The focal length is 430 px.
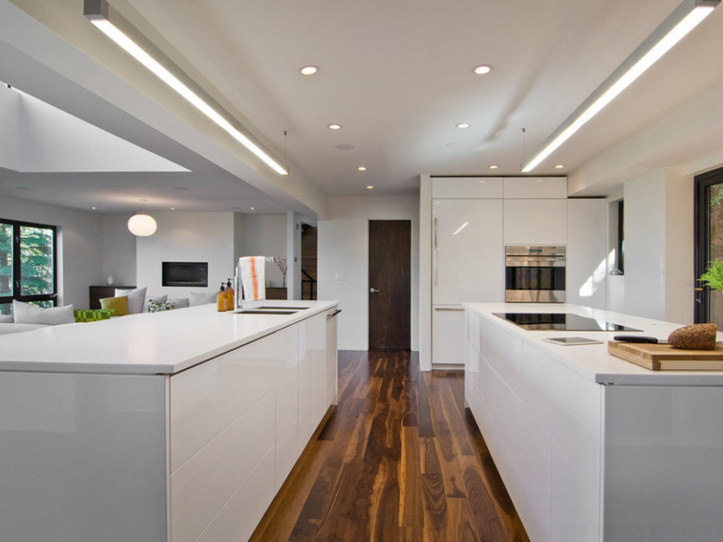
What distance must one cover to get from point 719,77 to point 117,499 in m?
3.57

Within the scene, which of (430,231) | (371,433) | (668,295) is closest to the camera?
(371,433)

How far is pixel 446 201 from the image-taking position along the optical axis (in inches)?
205

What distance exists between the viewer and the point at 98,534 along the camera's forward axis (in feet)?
4.13

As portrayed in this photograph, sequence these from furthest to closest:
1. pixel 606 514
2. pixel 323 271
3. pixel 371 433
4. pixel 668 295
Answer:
pixel 323 271 > pixel 668 295 > pixel 371 433 > pixel 606 514

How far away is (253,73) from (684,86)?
2.66 meters

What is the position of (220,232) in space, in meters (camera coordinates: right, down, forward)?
(-2.80, -0.76, 8.71)

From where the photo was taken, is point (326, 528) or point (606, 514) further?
point (326, 528)

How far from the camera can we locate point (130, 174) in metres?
5.06

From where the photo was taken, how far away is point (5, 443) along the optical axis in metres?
1.30

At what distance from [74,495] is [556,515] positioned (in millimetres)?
1481

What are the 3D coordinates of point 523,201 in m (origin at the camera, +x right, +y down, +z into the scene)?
(1.97, -0.84, 5.13)

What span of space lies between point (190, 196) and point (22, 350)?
18.8 feet

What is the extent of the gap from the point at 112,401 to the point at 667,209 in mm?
4303

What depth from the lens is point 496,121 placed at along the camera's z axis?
131 inches

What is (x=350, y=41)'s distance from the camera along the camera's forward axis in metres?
2.23

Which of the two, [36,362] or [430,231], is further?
[430,231]

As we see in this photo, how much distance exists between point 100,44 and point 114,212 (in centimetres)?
787

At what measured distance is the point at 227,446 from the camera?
5.19ft

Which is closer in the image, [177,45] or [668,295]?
[177,45]

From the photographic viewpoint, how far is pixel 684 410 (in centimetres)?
107

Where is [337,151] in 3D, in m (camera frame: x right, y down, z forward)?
(-0.23, -1.16, 4.23)

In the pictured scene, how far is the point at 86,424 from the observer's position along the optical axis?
1.27 m
